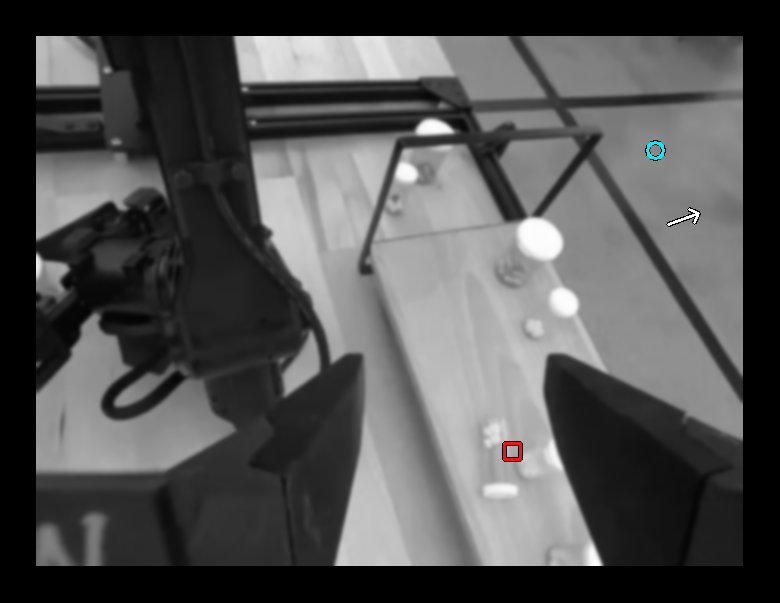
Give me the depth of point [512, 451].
40.9 cm.
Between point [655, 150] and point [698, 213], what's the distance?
38.0 cm.
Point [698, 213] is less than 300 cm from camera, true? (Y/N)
Y.
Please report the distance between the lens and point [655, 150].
221.9 cm.
